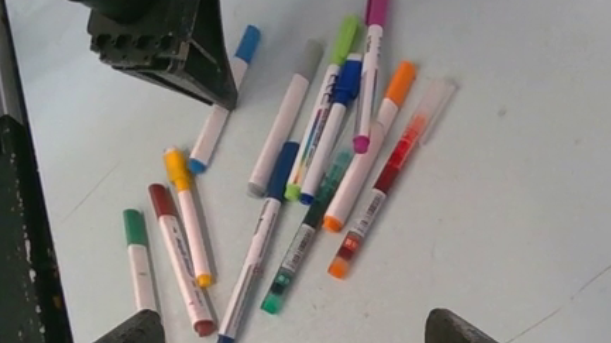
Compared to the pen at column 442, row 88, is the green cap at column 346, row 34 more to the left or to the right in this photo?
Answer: Left.
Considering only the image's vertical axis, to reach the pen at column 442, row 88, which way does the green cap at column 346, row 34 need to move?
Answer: Down.
